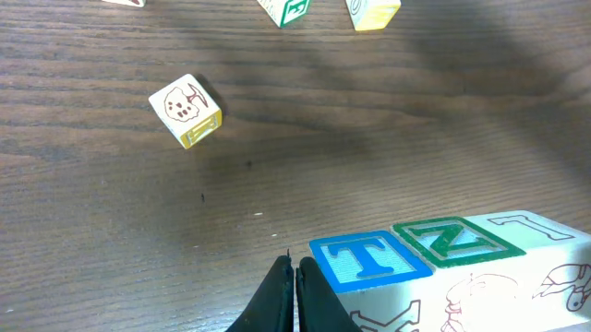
After rotating the image 180 degrees, would the whitish block at <187, 110> be shown higher than the brown drawing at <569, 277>?
Answer: no
Cropping away the half of the image without the brown drawing, which half would be kept, left or right?
Answer: right
To bring the brown drawing into the middle of the view after focusing on the whitish block at <187, 110>, should I tell the operator to pan left or right?
Answer: right
Would a depth camera at this viewpoint give the brown drawing a greater depth reading than the yellowish-white printed cube at <372, 18>?
Answer: no
From the camera's view, to catch the yellowish-white printed cube at <372, 18> before it topples sideways into the whitish block at <187, 110>, put the support on its left or right side?
Answer: left
If the brown drawing were perfectly sharp in this shot, would any blur on the yellowish-white printed cube at <372, 18> come from it being behind the focus or in front of the focus?
Answer: behind the focus
